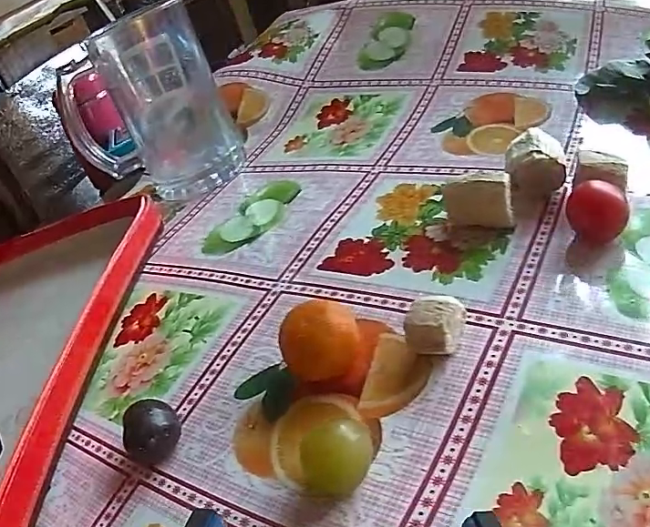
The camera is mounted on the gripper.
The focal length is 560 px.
Compute the depth of pixel (118, 96) in camera coordinates. [mm] Just the number.
Answer: 390
200 millimetres — is pixel (634, 16) closer than that to the camera? Answer yes or no.
Answer: no
Pixel (544, 238) or pixel (234, 3), farther from camera?
Answer: pixel (234, 3)
How far from the camera would you say pixel (601, 479) is? [mm] Just the number.
Answer: 163
Looking at this photo, is pixel (355, 501) or pixel (344, 328) farther from where the picture was taken?
Answer: pixel (344, 328)
Not the pixel distance, the real one: how far is pixel (634, 16) from pixel (601, 479)? [mm] Just the number.
Answer: 422
